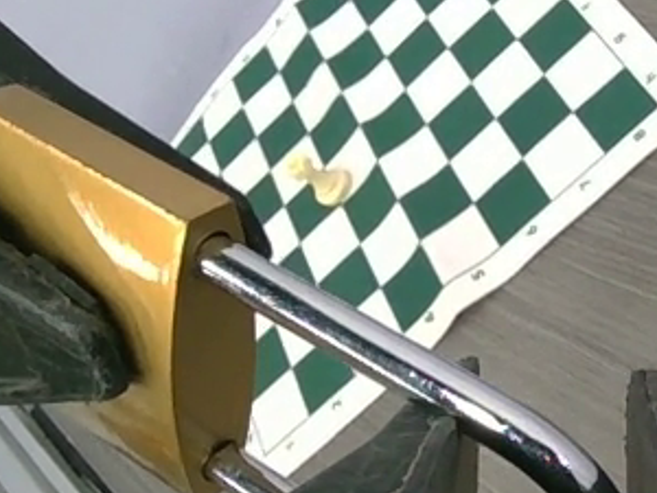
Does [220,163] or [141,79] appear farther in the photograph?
[141,79]

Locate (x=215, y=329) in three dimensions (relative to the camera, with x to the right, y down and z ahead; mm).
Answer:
(-16, 12, 148)

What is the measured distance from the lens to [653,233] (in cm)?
43.5

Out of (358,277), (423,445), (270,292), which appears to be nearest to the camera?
(423,445)

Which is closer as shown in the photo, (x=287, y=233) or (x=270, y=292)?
(x=270, y=292)

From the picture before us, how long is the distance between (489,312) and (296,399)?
13.5 cm

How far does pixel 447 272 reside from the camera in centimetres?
51.8

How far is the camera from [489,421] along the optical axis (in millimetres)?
120

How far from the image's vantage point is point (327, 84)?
66.3 cm

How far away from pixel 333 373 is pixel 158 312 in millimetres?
411

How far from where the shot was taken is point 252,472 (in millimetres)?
162

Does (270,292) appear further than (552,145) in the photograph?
No

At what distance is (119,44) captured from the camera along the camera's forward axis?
77.7 centimetres

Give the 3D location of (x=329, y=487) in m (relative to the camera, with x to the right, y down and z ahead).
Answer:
(0.000, 0.024, 0.095)

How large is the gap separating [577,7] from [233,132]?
28.3cm

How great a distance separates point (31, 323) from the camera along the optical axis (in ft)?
0.496

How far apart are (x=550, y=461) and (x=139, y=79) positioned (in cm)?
71.6

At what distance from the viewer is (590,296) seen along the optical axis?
44.8 cm

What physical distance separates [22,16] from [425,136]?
1.058 feet

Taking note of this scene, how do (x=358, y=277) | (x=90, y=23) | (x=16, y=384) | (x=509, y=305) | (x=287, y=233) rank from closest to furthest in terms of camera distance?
(x=16, y=384)
(x=509, y=305)
(x=358, y=277)
(x=287, y=233)
(x=90, y=23)

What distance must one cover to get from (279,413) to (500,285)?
0.160 metres

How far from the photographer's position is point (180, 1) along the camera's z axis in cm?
79.3

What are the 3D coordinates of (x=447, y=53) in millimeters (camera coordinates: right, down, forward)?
(75, -119, 590)
